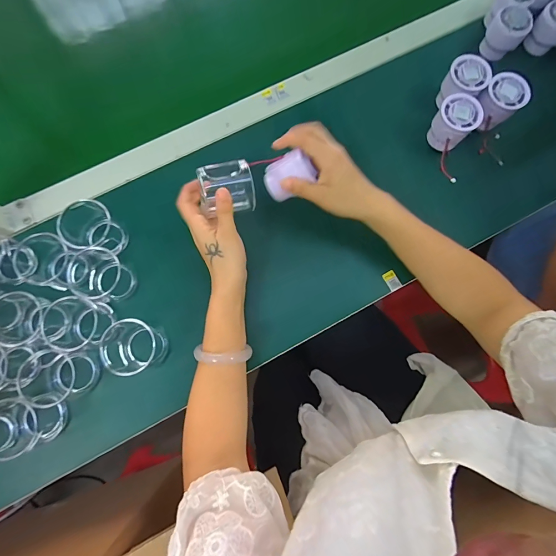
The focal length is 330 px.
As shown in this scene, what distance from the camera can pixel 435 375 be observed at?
0.461 m

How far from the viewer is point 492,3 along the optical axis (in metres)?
0.495

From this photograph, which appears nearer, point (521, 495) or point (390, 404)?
point (521, 495)

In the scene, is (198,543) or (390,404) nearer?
(198,543)

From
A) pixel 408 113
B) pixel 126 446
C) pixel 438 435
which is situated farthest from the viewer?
pixel 126 446

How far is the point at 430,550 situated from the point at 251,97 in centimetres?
51.8

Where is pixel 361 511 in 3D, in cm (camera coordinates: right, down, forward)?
(5.8, 16.2, 23.2)

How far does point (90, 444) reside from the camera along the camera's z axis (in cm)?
42.5

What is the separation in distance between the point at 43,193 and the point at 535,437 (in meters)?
0.579

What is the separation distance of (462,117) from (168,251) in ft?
1.395

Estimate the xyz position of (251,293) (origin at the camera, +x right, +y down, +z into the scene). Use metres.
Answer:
(-0.037, 0.022, 0.470)

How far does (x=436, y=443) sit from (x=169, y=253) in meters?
0.385

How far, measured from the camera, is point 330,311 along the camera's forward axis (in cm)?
46.6

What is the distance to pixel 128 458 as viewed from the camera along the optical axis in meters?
1.137

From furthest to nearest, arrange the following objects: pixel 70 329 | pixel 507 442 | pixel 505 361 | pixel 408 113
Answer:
1. pixel 408 113
2. pixel 70 329
3. pixel 505 361
4. pixel 507 442

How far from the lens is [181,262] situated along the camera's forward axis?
0.470 metres

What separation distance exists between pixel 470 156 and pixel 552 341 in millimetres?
299

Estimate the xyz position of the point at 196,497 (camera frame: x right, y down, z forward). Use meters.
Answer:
(-0.068, 0.184, 0.280)

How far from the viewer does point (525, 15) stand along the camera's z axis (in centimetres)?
45.5

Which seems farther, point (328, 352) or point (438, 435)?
point (328, 352)

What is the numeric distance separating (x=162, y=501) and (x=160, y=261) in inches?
11.76

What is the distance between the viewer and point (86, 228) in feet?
1.379

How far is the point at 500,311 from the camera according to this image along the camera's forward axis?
1.193 ft
